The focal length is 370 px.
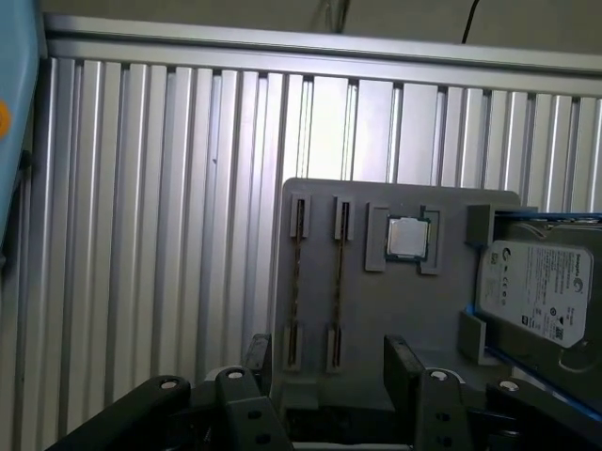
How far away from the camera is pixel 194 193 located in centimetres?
32.5

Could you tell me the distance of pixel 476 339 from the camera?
293 millimetres

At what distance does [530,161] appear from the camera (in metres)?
0.33

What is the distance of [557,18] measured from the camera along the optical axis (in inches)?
12.84

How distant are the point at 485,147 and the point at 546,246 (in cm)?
12.3

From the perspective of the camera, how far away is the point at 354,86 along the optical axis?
32.6 cm

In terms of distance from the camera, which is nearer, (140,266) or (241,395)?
(241,395)

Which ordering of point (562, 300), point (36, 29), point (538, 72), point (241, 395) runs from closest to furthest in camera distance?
point (241, 395) < point (562, 300) < point (36, 29) < point (538, 72)

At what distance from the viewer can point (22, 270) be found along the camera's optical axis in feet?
1.07

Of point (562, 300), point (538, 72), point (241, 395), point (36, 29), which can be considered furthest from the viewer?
point (538, 72)

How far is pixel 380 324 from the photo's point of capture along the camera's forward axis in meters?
0.32

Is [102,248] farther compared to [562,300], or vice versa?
[102,248]

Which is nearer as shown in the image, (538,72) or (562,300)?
(562,300)

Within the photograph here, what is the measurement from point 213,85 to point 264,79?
46 mm

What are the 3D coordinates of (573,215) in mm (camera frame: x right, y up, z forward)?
(161, 8, 218)

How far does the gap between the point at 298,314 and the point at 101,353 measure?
180mm

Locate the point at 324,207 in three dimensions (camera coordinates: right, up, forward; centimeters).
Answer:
(1.9, 1.9, 31.7)

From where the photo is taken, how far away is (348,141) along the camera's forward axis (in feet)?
1.06

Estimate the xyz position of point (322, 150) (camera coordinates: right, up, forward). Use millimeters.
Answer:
(18, 69, 324)

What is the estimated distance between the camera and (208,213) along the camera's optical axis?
1.068 ft

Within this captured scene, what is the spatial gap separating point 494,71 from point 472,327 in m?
0.22

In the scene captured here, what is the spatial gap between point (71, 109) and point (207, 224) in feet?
0.51

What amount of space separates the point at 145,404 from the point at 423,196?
0.28 m
